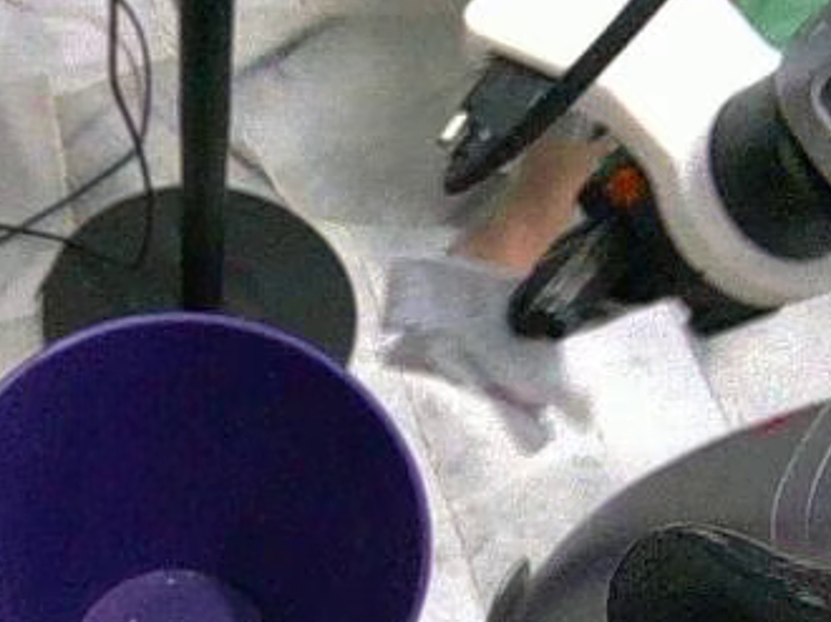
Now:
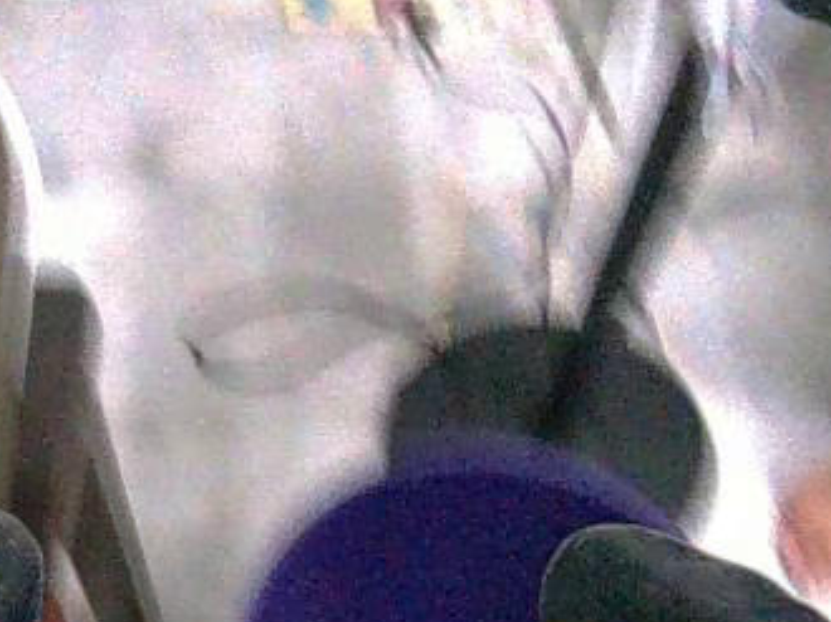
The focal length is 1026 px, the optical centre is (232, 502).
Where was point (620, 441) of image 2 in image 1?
[263, 286]
